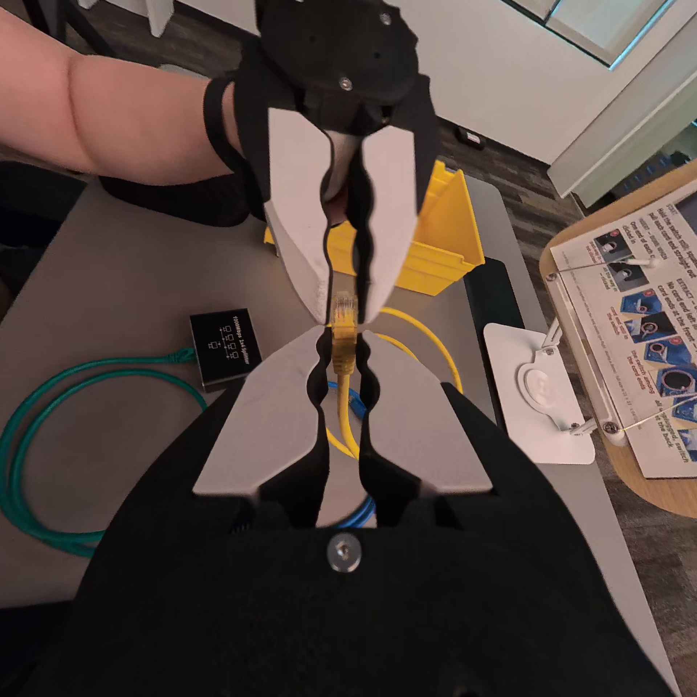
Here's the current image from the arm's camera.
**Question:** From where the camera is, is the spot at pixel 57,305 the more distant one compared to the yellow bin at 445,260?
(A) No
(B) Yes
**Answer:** (A)

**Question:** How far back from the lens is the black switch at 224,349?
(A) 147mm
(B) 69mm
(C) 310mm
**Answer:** (C)

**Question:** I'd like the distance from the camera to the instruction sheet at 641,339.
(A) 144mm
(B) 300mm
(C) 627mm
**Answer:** (B)

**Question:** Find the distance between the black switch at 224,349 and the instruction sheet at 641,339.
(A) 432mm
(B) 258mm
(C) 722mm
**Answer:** (A)

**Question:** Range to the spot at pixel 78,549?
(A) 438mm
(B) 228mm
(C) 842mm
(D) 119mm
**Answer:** (B)

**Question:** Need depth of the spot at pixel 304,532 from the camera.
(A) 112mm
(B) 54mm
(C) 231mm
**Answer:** (B)

